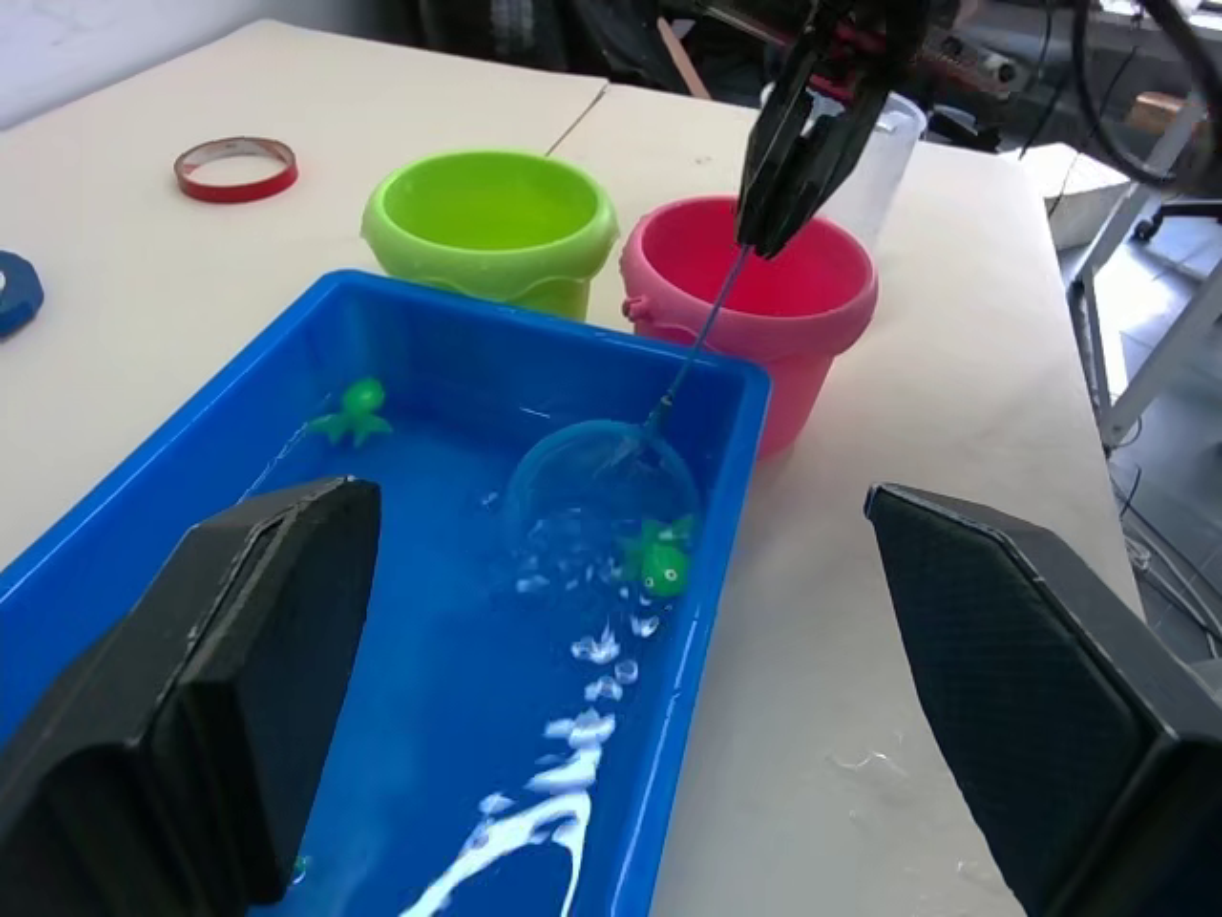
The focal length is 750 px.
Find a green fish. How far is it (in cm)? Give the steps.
Pixel: (655, 554)
Edge pixels: (659, 522), (659, 597)
Apparent size = 597 − 522 = 75 px
Physical size ≈ 3.0 cm
Depth = focal length × physical size / apparent size = 750 × 3.0 / 75 = 30.0 cm
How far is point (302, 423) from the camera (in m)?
0.317
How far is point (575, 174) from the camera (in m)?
0.373
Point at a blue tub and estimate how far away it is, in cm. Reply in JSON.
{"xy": [464, 768], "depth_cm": 23.5}
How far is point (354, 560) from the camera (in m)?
0.086
